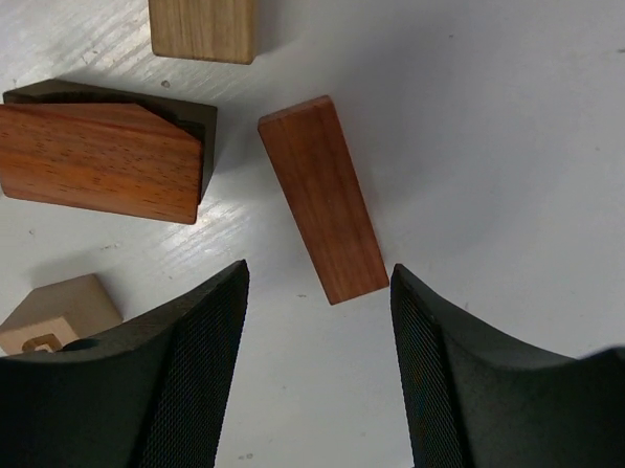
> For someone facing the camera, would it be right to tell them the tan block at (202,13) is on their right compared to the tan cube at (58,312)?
no
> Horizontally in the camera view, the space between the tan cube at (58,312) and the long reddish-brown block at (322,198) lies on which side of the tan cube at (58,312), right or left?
right
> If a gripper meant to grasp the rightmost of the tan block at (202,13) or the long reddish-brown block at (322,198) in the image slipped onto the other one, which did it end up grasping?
the tan block
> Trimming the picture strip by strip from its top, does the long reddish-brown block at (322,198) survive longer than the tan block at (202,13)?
yes
